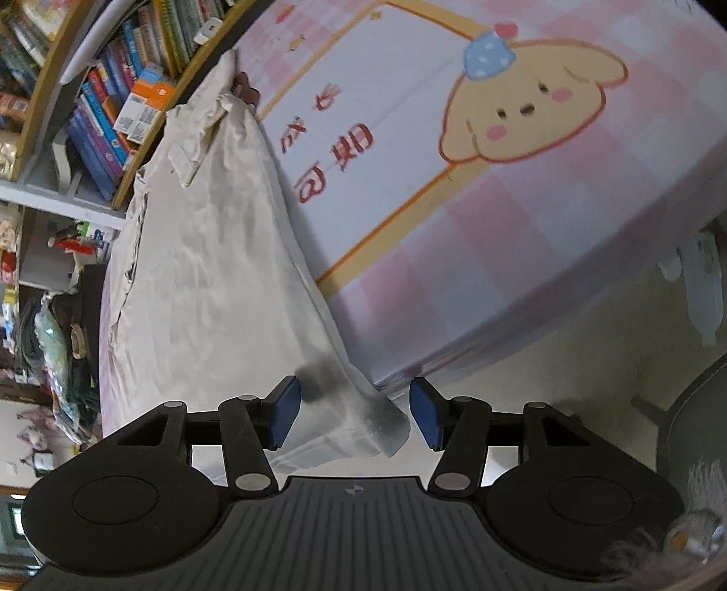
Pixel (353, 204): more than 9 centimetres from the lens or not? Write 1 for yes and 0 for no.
1
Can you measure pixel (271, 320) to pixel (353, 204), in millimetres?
Roughly 80 millimetres in a straight line.
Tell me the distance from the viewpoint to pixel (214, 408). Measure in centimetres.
The depth is 22.3 centimetres.
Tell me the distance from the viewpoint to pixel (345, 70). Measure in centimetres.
About 20.1 centimetres from the camera.
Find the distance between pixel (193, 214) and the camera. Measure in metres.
It's roughly 0.315 metres from the lens.
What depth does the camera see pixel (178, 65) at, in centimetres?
47.2 centimetres from the camera.
